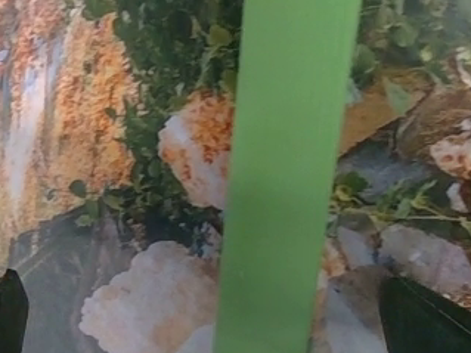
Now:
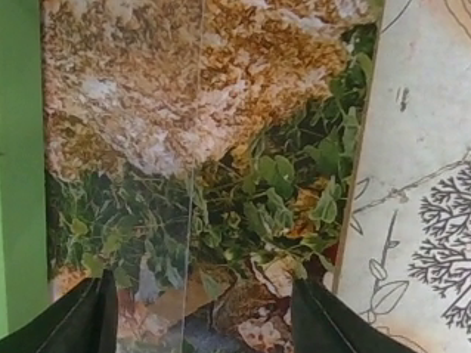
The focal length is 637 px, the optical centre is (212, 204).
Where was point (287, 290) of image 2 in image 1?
out of view
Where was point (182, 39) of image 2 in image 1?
out of view
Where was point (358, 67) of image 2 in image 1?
out of view
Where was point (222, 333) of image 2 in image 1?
[408, 158]
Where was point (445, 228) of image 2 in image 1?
out of view
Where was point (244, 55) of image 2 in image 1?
out of view
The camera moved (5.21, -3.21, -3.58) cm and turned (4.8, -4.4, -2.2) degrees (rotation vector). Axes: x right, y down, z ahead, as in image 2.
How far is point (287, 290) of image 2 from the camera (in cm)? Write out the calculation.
In image 1: out of view, so can't triangulate
Estimated depth ≈ 16.4 cm
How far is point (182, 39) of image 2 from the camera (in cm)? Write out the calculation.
In image 1: out of view, so can't triangulate
Estimated depth ≈ 15.8 cm
